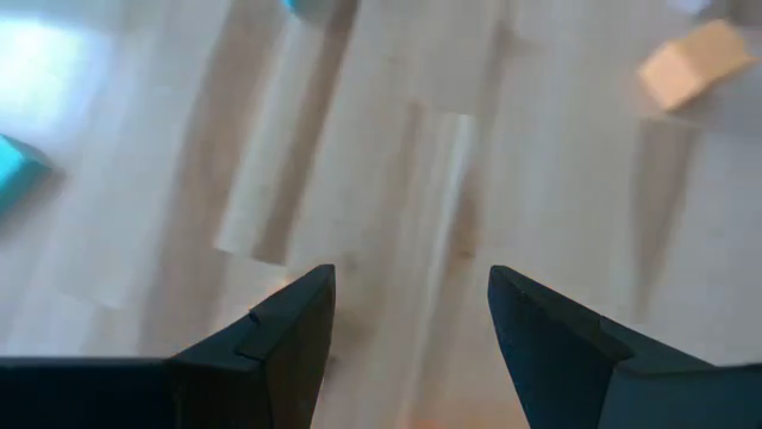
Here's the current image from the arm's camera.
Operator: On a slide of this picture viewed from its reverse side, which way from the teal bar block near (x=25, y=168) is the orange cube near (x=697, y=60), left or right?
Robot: left
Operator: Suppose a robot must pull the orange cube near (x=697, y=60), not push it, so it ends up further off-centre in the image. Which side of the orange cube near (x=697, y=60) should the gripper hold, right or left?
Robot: right
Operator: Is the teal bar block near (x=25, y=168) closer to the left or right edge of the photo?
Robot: left
